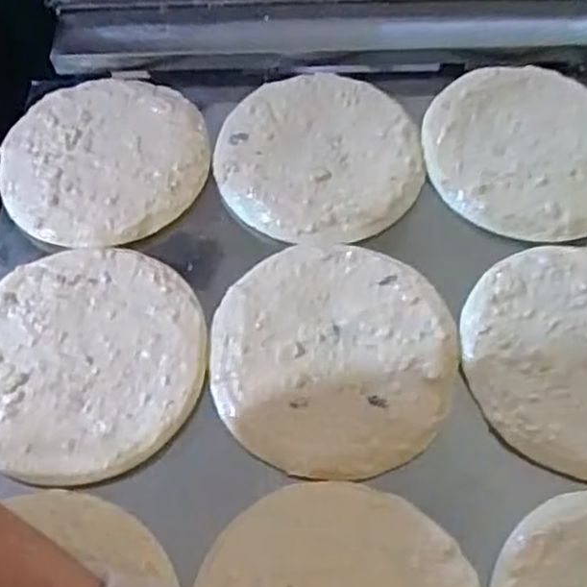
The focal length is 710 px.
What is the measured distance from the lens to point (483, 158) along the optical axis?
0.68m

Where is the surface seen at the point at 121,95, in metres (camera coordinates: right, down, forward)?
(-0.175, -0.201, 0.714)

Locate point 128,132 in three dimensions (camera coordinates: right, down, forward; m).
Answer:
(-0.162, -0.159, 0.691)

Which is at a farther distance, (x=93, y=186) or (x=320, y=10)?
(x=320, y=10)

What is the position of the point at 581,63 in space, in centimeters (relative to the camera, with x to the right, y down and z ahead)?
(31.2, -24.9, 76.4)

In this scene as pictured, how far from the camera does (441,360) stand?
58.3cm

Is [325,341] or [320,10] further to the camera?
[320,10]

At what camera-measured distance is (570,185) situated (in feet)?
2.21

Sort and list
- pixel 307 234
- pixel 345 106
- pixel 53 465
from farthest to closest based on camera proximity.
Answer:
pixel 345 106, pixel 307 234, pixel 53 465

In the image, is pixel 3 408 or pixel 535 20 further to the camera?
pixel 535 20

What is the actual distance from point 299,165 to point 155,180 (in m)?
0.14

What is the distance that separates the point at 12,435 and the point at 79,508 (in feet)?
0.27

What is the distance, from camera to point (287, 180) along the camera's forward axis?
67.4 centimetres

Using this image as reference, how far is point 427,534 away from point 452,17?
0.56 meters

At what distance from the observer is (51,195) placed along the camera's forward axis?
2.168 ft

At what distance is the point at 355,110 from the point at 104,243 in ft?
0.93

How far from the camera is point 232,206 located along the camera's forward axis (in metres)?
0.66

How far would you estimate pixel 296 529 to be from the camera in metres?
0.53

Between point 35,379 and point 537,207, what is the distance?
0.46 m

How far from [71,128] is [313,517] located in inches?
17.11

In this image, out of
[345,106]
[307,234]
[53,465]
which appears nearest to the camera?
[53,465]

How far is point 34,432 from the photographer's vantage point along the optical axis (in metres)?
0.56

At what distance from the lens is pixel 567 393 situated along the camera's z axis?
56.8cm
